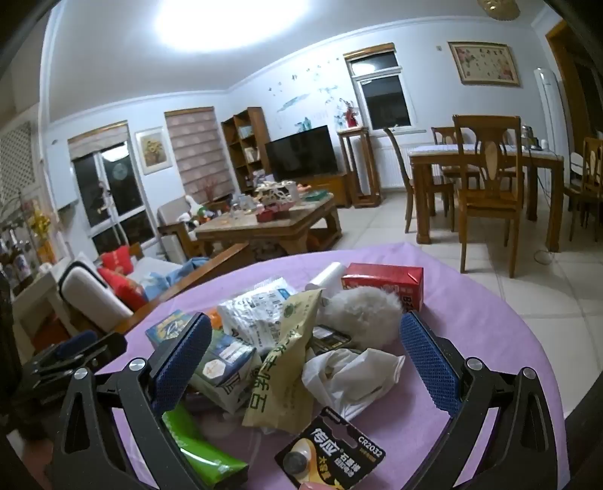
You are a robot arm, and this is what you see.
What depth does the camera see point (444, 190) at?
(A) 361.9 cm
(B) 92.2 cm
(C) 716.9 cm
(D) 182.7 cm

D

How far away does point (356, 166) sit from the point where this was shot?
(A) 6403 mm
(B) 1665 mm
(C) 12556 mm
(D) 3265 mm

D

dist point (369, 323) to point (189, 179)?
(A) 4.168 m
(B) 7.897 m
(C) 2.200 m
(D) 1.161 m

A

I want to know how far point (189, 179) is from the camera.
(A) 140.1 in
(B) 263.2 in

A

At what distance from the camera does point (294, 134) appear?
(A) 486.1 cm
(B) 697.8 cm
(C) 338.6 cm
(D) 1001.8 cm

C

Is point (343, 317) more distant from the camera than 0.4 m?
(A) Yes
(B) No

B

